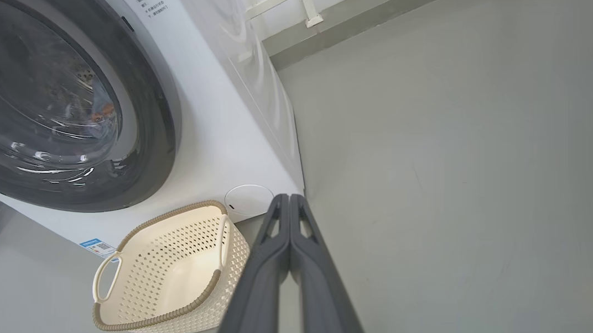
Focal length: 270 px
Query: How much further from the camera does the spot at (308, 38) appear to be than the spot at (372, 79), in inches?
Result: 6.8in
Query: Tell me if the spot at (128, 80) is beyond 9in from the camera. (yes/no)
Result: yes
Query: Guess how far the spot at (311, 84) is from the lens. (Unit: inches)
Result: 34.6in
